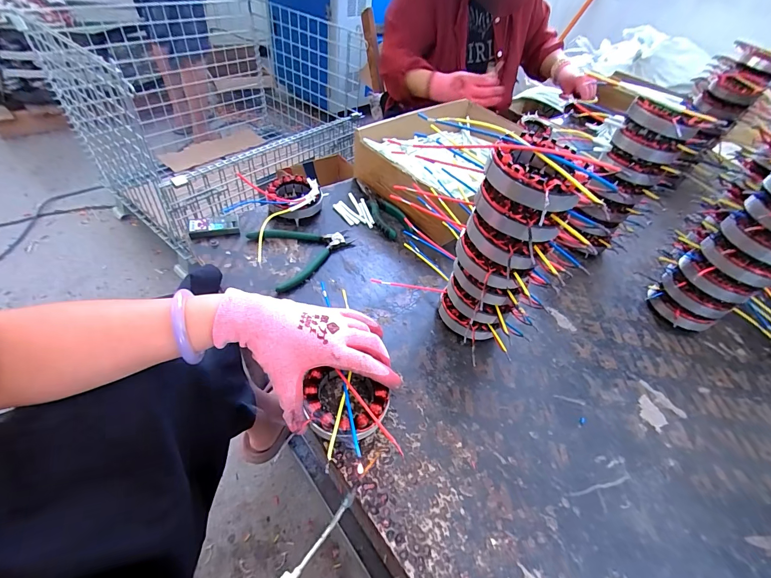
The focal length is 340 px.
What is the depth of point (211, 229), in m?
0.497
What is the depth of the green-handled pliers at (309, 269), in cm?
51.1
